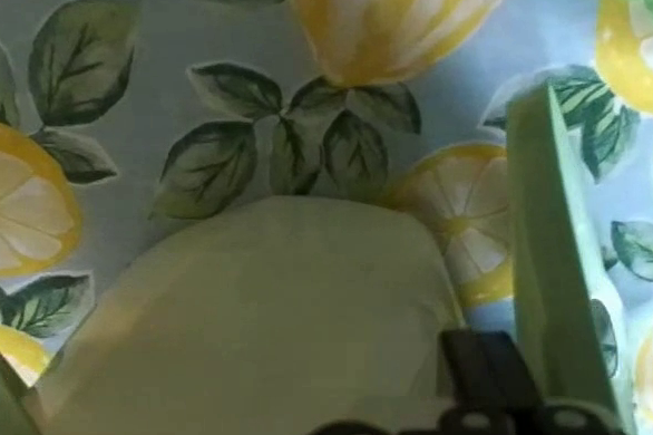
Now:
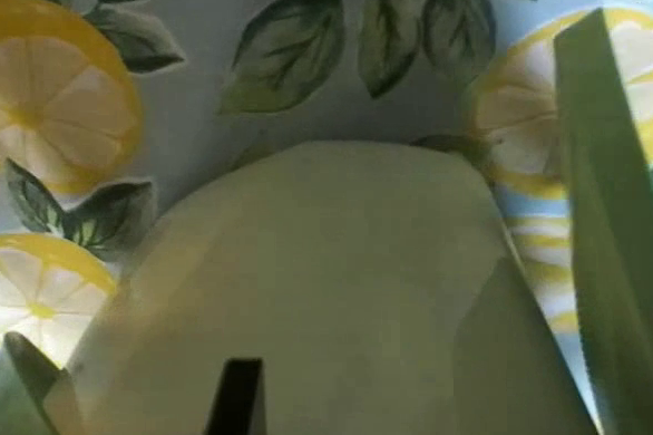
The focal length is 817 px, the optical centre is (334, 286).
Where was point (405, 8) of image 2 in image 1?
[308, 137]
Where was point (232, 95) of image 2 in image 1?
[158, 206]
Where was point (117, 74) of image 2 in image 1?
[58, 183]
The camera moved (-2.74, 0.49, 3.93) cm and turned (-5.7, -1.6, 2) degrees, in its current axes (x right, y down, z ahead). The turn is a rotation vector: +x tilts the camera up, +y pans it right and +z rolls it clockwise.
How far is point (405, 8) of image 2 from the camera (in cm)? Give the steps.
Same point in image 1: (308, 137)
Lens distortion: small
Corrected for the turn = (308, 137) rotated by (5.7, 1.6, -2) degrees = (324, 52)
Disparity in x = 324 - 405 = -81 px
Pixels from centre = 324 - 334 = -10 px
Depth = (focal length * move right - pixels from centre * move ahead) / disparity = (817 * (-2.74) - (-10) * 3.93) / (-81) = (-2238.58 - (-39.3)) / (-81) = -2199.28 / (-81) = 27.2 cm
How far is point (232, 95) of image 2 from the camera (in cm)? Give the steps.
Same point in image 1: (158, 206)
Lens distortion: small
Corrected for the turn = (158, 206) rotated by (5.7, 1.6, -2) degrees = (175, 129)
Disparity in x = 175 - 232 = -57 px
Pixels from centre = 175 - 334 = -159 px
Depth = (focal length * move right - pixels from centre * move ahead) / disparity = (817 * (-2.74) - (-159) * 3.93) / (-57) = (-2238.58 - (-624.87)) / (-57) = -1613.71 / (-57) = 28.3 cm
